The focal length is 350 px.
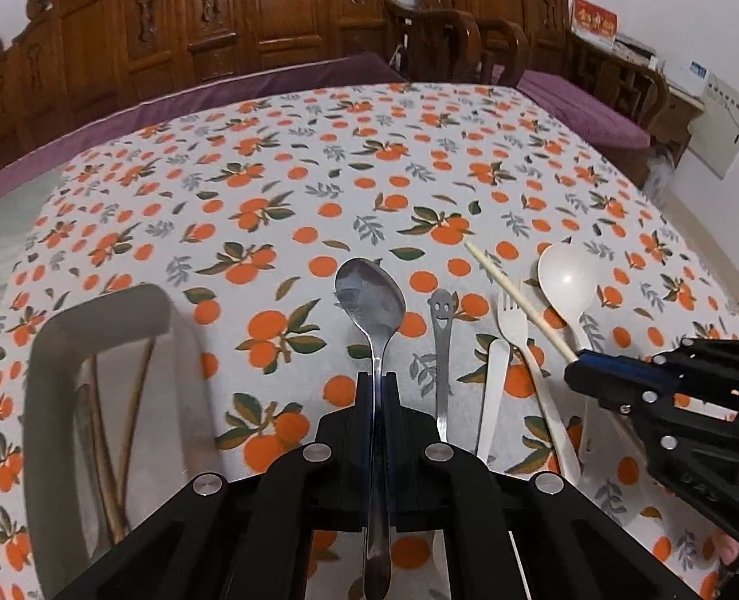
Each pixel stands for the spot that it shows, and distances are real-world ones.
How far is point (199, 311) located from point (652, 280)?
42.0 cm

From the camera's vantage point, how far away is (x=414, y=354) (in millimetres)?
227

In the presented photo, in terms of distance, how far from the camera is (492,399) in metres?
0.205

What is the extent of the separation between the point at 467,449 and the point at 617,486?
11.5 centimetres

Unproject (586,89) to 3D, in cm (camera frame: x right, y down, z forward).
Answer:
(86.8, -84.6, 102.8)

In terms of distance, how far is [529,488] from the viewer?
0.214 ft

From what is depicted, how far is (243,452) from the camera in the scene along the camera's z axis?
0.183 m

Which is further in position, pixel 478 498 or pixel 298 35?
pixel 298 35

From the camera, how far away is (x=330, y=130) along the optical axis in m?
0.408

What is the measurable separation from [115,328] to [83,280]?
4.57 inches

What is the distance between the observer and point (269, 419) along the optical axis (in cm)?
19.7

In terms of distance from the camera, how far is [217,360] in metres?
0.218

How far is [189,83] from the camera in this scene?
2.848 ft

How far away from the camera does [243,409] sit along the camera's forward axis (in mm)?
199

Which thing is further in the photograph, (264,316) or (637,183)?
(637,183)

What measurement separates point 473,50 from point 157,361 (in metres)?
0.739

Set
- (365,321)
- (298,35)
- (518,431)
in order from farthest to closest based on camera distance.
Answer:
(298,35), (518,431), (365,321)

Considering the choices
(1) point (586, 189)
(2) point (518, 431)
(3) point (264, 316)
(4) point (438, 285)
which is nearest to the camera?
(2) point (518, 431)

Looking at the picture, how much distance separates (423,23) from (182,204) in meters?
0.790

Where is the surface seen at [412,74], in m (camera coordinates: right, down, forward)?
(0.116, -0.627, 0.831)

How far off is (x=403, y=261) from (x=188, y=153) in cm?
32.1

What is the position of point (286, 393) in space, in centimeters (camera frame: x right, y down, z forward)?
(-5.1, 5.7, 20.8)
